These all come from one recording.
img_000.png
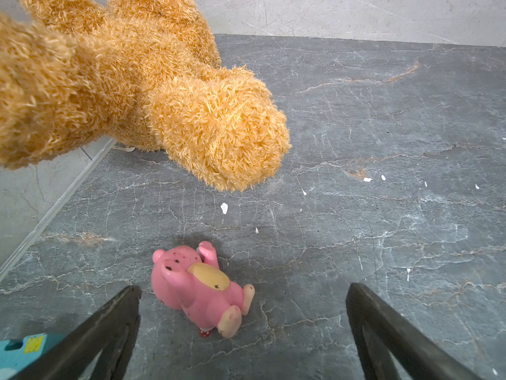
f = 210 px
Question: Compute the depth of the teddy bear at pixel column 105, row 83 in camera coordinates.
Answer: 12.2 cm

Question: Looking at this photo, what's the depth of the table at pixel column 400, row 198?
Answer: 18.3 cm

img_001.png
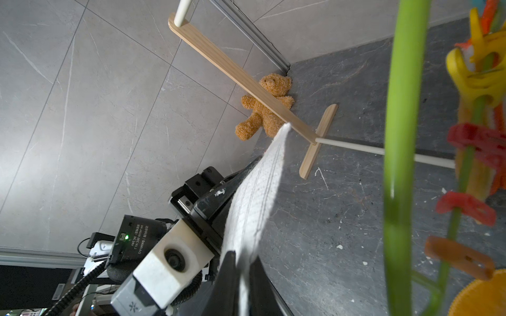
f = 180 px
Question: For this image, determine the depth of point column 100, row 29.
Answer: 53.2 cm

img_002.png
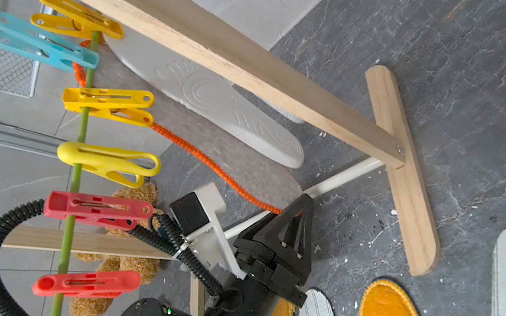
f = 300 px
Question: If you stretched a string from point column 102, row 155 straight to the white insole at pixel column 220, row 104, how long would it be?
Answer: 12.4 cm

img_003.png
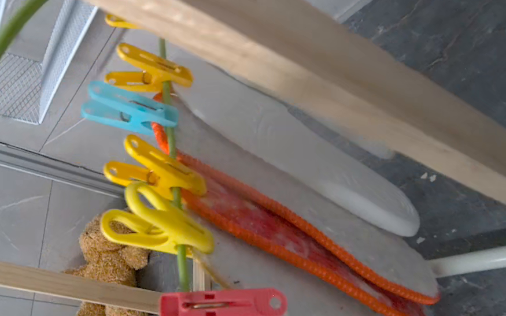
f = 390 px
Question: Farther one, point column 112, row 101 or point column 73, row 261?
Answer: point column 73, row 261

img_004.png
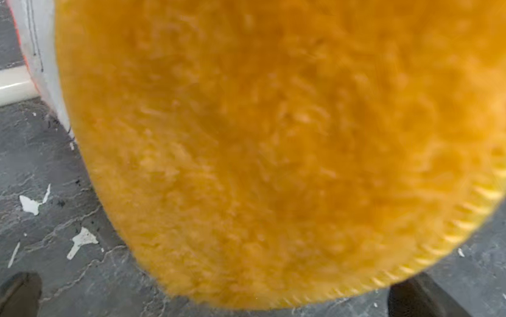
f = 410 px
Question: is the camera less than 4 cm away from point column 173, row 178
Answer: nope

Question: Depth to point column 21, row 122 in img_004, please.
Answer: 16.6 cm

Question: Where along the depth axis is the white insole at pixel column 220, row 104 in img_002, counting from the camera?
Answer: 31.3 cm

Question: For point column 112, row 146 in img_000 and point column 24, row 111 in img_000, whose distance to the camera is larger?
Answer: point column 112, row 146 in img_000

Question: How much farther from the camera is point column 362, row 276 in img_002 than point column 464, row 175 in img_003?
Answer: 11.9 cm

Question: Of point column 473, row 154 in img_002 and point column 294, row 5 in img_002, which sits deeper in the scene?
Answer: point column 294, row 5 in img_002

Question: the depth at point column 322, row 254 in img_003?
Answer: 26.9 cm

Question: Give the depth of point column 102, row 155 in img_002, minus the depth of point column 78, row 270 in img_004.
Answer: 7.2 cm

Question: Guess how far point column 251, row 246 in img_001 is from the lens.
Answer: 8.6 cm

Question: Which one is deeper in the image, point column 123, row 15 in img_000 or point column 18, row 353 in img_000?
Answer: point column 123, row 15 in img_000

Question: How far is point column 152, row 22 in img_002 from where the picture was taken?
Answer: 15.8 cm

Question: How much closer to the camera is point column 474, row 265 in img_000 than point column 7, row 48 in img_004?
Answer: 3.0 cm

